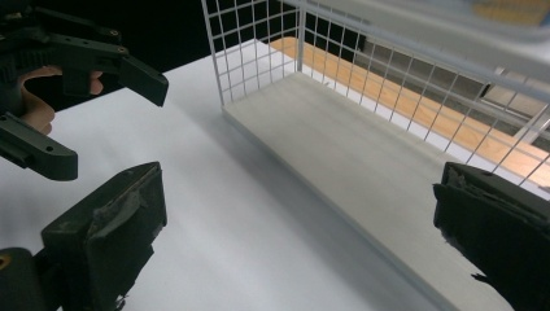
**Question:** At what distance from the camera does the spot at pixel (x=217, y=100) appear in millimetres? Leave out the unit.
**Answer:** 445

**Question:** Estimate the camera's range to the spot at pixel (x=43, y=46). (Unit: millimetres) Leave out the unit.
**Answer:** 187

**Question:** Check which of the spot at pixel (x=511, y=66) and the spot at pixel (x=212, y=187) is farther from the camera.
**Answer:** spot at pixel (x=212, y=187)

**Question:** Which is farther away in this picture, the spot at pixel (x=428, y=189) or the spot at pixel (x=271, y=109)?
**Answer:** spot at pixel (x=271, y=109)

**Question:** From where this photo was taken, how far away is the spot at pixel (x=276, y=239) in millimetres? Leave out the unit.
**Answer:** 280

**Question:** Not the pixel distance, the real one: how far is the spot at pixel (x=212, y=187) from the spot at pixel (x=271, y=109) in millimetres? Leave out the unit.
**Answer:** 144

